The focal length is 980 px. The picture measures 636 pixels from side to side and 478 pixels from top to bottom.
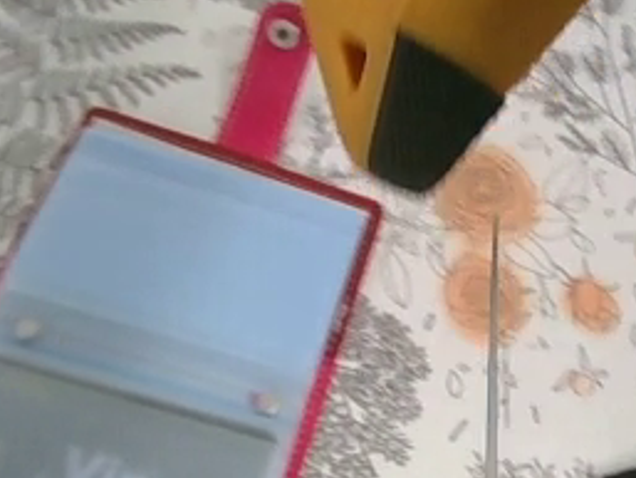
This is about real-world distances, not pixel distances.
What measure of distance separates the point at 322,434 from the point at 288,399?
0.050ft

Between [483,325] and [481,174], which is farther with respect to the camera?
[481,174]

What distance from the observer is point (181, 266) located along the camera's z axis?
31.1 centimetres

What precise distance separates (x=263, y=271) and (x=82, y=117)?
0.082 meters

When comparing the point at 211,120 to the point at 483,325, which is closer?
the point at 483,325

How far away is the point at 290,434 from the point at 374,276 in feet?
0.204

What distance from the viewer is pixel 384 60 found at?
0.112 m

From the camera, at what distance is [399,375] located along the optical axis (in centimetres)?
31.0

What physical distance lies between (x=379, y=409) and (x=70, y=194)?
118 millimetres

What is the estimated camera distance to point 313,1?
0.392 feet

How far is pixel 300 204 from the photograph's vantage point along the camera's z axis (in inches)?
12.96

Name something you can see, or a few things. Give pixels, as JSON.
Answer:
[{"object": "thin credit card", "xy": [493, 360]}]

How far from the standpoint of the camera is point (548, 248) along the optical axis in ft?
1.111

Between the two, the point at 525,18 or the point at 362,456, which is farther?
the point at 362,456

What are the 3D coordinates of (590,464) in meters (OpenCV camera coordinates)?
(0.087, 0.072, 0.303)

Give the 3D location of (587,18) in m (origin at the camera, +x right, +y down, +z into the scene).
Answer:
(0.112, -0.092, 0.392)

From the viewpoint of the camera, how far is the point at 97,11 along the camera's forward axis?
1.184 feet

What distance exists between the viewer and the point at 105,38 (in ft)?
1.167
